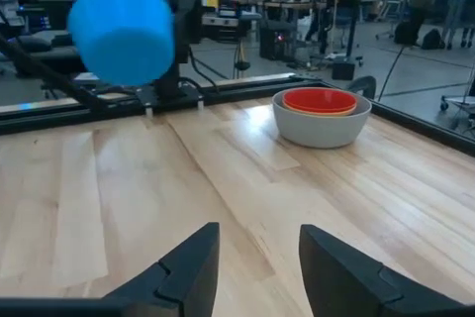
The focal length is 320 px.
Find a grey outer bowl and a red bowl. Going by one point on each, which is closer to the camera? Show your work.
Grey outer bowl: pixel (316, 132), depth ≈ 48.9 cm
Red bowl: pixel (323, 95), depth ≈ 56.4 cm
Comparison: 48.9 < 56.4
Closer: grey outer bowl
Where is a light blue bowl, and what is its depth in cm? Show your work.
Pixel: (121, 29)
Edge pixels: (74, 42), (173, 42)
Apparent size = 173 − 74 = 99 px
Physical size ≈ 10.2 cm
Distance from the camera = focal length × physical size ÷ apparent size = 320 × 10.2 ÷ 99 = 33.0 cm
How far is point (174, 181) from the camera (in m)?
0.429
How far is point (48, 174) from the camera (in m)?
0.446
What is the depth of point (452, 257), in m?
0.311
